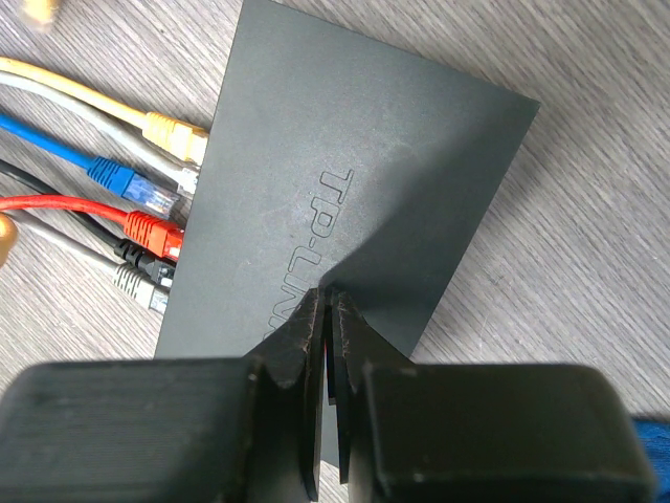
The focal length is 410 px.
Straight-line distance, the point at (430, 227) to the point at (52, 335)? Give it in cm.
approximately 21.9 centimeters
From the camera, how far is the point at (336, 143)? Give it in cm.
approximately 13.5 centimeters
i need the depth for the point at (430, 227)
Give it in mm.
approximately 135 millimeters
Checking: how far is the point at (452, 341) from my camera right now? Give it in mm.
approximately 172 millimeters
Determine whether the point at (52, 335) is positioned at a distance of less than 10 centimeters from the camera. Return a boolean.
false
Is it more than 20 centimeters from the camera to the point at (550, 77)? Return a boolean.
false
